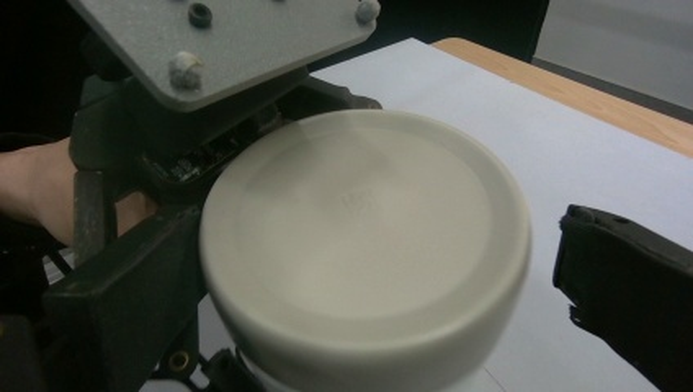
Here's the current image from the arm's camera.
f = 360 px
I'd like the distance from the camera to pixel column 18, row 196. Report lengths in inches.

6.3 in

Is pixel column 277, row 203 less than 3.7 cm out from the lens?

nope

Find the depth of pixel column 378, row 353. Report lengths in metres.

0.067 m

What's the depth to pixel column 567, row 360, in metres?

0.216 m

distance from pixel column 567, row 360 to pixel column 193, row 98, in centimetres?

25.3 cm

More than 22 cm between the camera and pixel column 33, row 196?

nope

